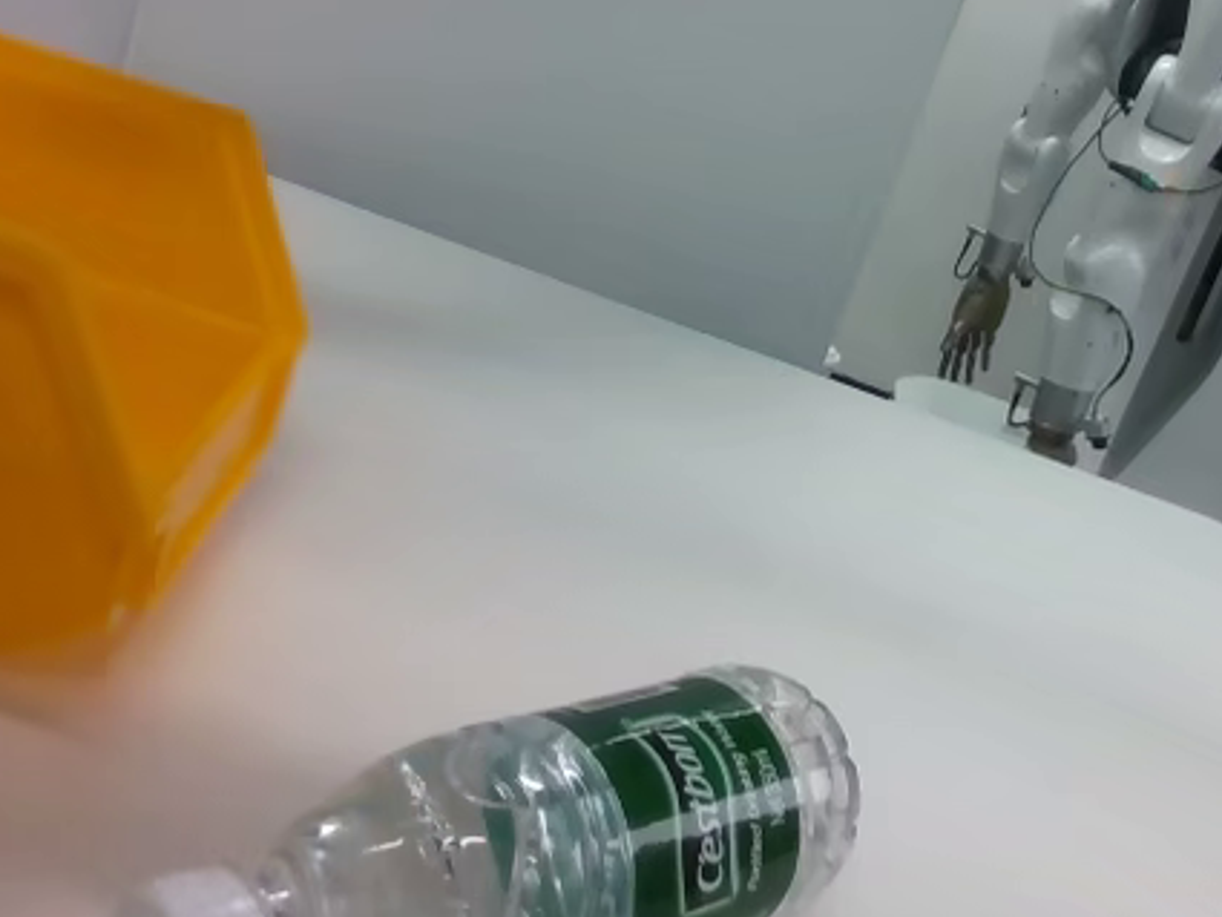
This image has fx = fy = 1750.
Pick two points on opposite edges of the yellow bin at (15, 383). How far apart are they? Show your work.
True size ≈ 17.3 cm
Edge pixels: (46, 50), (46, 676)
Size in pixels = 676 - 50 = 626 px
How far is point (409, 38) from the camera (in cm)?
85.1
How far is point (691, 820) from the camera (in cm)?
38.2
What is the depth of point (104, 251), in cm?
50.6
